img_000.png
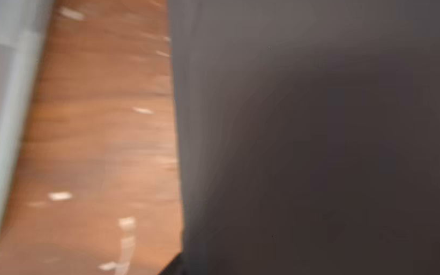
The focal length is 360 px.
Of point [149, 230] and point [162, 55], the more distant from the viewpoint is point [149, 230].
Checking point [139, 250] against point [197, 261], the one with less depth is point [197, 261].
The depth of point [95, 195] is 14.8 centimeters.
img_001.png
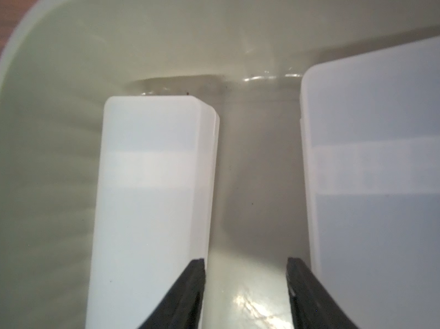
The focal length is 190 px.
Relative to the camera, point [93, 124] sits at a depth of 13.6 centimeters.
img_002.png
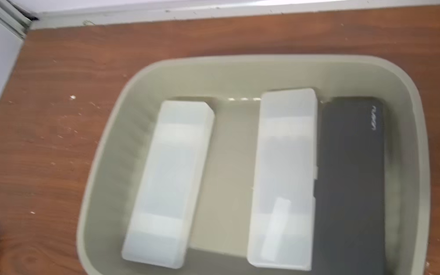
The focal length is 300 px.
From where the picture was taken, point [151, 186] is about 37.6 centimeters away.
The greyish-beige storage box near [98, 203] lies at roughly 36.6 centimeters from the camera.
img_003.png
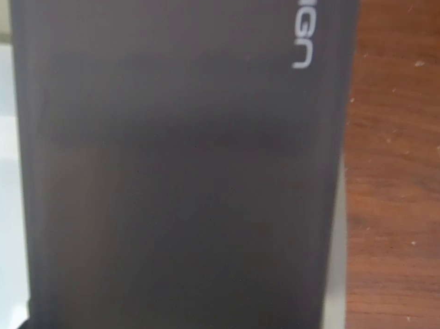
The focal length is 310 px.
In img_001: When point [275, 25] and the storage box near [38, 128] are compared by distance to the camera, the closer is point [275, 25].
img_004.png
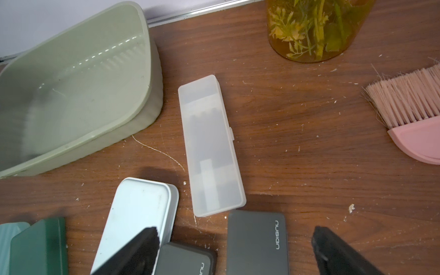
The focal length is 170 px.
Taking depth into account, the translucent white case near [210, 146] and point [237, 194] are 7.3 centimeters apart.
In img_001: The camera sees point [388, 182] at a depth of 8.9 centimeters.
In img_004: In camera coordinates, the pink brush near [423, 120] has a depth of 19.4 centimeters.
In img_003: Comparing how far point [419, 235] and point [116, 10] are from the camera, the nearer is point [116, 10].
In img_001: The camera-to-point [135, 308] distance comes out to 11.0 centimeters.
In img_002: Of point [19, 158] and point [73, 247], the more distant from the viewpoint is point [19, 158].
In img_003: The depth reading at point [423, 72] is 21.9 centimeters.
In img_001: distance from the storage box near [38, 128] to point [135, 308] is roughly 11.2 centimeters
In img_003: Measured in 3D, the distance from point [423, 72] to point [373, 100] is 3.4 centimeters.
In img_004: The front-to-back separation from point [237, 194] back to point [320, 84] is 3.8 centimeters.
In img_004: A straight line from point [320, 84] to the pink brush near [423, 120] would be 12.4 centimeters long.
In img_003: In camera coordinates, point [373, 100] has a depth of 21.2 centimeters.
